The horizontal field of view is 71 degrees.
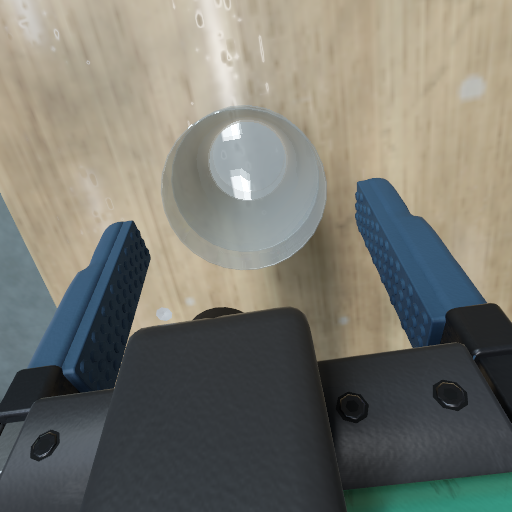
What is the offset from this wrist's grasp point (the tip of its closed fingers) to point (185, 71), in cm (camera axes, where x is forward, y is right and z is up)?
(8.4, -3.9, 9.7)

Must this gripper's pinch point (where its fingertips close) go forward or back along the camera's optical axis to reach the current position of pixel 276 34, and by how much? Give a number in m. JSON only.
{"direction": "forward", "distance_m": 0.076}

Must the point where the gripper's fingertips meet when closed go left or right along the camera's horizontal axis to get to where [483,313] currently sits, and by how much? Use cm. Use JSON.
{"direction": "right", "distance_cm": 4.8}

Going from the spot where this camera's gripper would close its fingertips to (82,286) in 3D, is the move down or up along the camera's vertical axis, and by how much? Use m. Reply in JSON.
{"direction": "down", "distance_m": 0.021}

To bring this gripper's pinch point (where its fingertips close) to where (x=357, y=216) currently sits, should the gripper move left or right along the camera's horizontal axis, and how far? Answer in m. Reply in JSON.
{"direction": "right", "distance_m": 0.038}

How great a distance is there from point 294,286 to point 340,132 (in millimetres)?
115

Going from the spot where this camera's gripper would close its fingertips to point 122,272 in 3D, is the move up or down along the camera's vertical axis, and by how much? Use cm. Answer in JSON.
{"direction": "down", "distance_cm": 1.7}

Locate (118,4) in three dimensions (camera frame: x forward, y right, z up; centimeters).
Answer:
(19.7, -7.6, 13.9)

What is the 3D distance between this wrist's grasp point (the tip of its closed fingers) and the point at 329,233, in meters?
0.139

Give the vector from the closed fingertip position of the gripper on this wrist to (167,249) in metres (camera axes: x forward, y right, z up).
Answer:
(0.133, -0.061, -0.008)

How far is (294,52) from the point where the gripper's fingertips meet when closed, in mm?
135

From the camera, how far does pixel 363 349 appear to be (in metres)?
0.299

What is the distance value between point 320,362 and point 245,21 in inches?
8.09

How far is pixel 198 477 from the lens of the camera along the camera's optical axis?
1.33 inches

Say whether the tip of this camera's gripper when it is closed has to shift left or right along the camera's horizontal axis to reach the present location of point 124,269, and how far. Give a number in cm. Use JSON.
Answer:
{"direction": "left", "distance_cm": 3.8}

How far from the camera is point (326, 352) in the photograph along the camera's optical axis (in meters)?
0.301

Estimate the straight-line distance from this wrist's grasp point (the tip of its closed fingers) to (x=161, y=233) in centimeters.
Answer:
14.3

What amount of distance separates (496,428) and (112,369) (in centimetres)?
8.5

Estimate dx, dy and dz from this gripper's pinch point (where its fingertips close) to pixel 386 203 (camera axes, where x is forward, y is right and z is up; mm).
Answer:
(-22, 42, 3)

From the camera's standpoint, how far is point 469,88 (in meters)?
0.215
